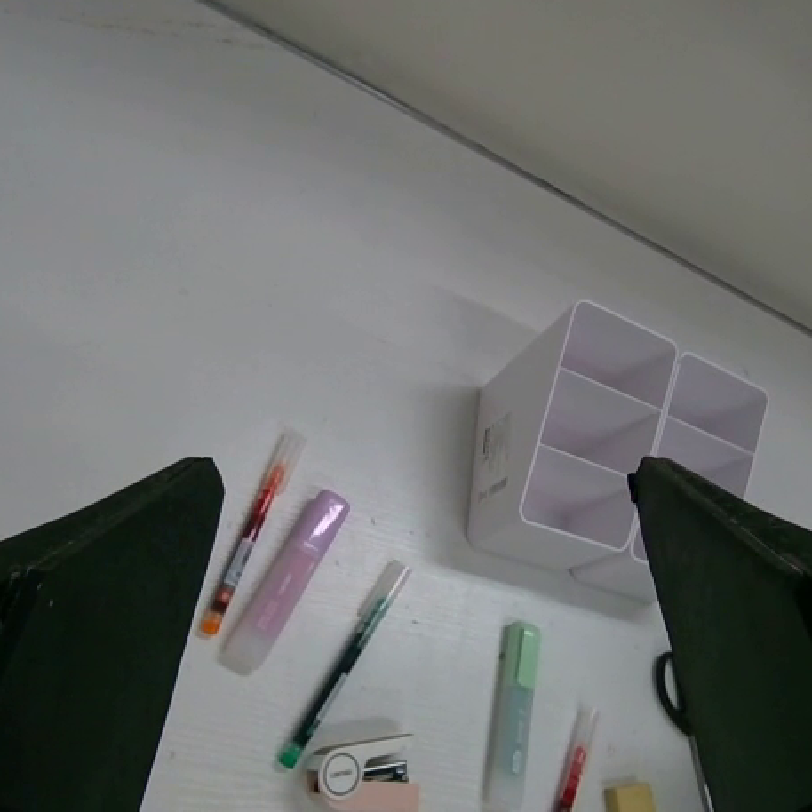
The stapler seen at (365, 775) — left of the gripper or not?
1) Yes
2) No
1
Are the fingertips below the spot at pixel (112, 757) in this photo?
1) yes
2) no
2
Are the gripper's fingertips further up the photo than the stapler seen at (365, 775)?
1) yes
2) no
1
